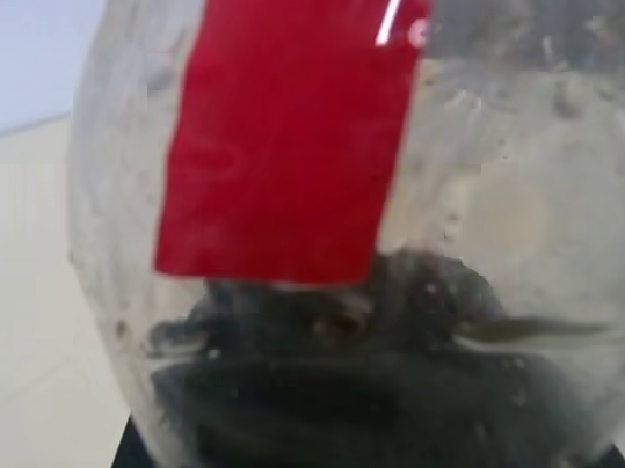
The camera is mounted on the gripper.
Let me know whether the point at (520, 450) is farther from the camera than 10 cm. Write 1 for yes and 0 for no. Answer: 0
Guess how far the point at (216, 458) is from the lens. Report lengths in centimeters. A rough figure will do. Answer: 7 cm
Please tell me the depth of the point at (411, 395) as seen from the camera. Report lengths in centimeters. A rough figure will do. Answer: 7 cm
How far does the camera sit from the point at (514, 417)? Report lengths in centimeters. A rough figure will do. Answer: 7 cm
